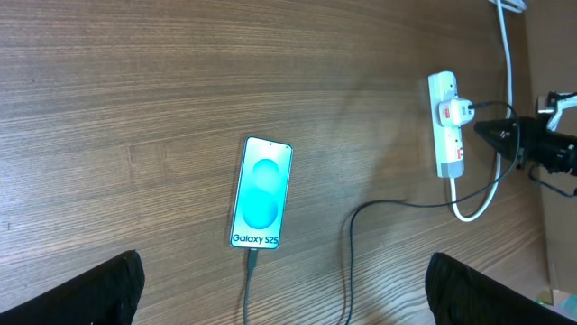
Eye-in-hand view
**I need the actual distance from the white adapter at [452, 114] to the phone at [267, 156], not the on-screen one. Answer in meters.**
0.354 m.

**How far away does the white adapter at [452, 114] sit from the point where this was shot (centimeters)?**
52.0 cm.

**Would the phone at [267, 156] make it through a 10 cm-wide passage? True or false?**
True.

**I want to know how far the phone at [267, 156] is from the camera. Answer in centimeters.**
39.5 cm.

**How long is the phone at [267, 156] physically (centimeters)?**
14.3 cm.

